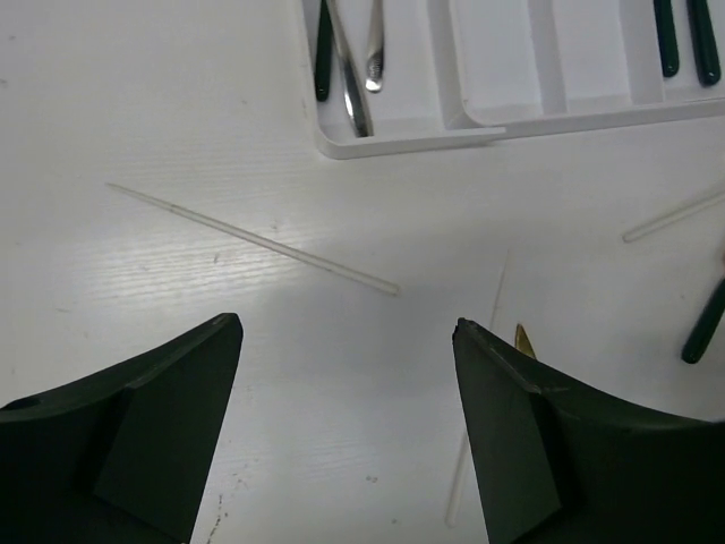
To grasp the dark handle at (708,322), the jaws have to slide right.
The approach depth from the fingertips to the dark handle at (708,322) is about 12.9 cm.
